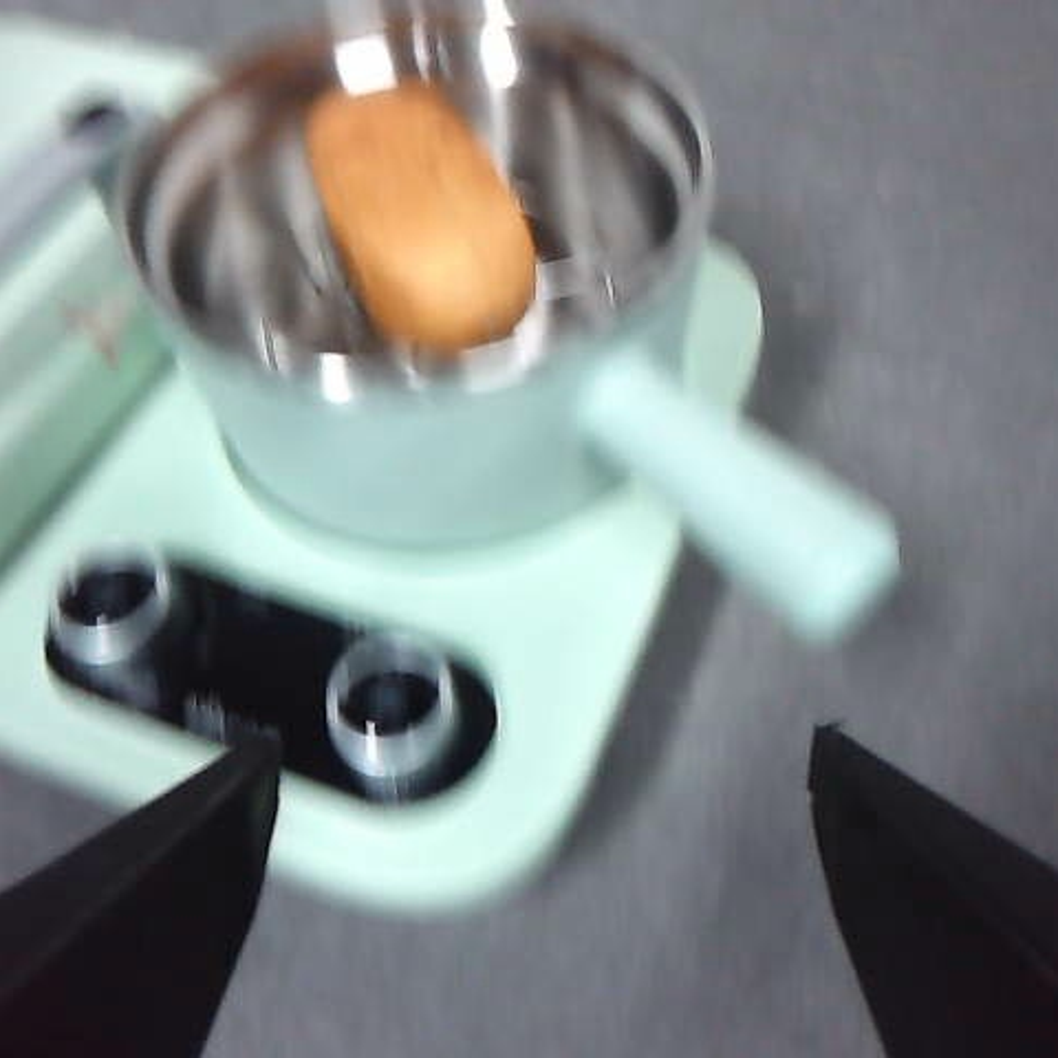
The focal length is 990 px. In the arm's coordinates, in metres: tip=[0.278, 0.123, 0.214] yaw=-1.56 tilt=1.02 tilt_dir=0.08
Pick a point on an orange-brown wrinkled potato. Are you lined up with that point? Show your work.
Orange-brown wrinkled potato: at (428, 230)
Spot straight below the gripper: (615, 1051)
Gap right in the image ≈ -0.037 m
Gap up in the image ≈ 0.174 m
Image right, in the arm's axes = (cos(yaw), sin(yaw)) = (cos(-1.56), sin(-1.56)) = (0.011, -1.000)
Image up, in the arm's axes = (-sin(yaw), cos(yaw)) = (1.000, 0.011)
Move = gap right · image right + gap up · image up = -0.037 · (0.011, -1.000) + 0.174 · (1.000, 0.011) = (0.174, 0.039) m
New position = tip + move = (0.278, 0.123) + (0.174, 0.039) = (0.452, 0.162) m
Distance to move = √(0.174² + 0.039²) = 0.178 m
Lined up (within 0.02 m)? 0.178 ≥ 0.02, so no
